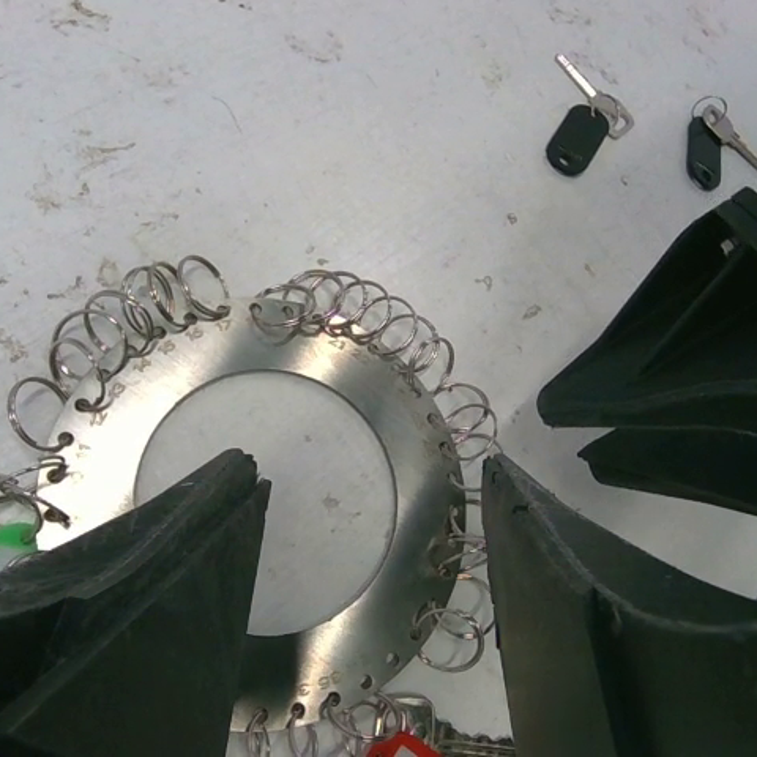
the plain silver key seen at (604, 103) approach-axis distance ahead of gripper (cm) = 25.2
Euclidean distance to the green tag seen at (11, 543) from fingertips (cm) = 11.2
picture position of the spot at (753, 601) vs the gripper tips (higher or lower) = lower
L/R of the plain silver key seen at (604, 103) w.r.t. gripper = right
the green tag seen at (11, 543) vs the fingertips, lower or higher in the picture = lower
